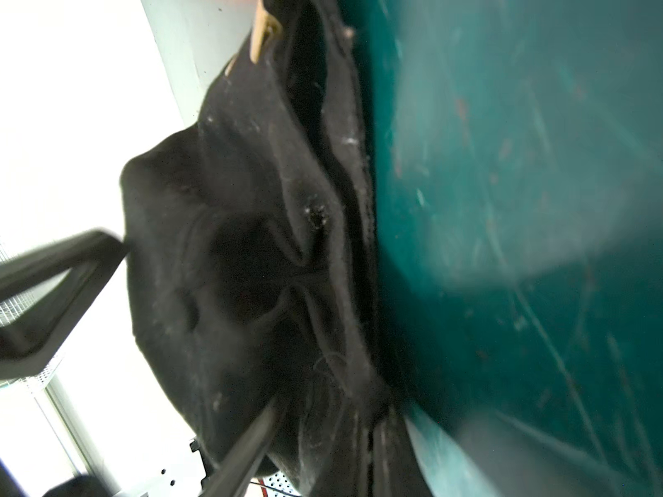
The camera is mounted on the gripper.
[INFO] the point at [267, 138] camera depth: 0.083 metres.
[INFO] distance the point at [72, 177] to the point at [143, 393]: 0.452 metres.
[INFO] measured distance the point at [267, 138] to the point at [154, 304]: 0.084 metres.
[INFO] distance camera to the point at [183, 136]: 0.132 metres.
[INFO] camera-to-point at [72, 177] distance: 0.602 metres.
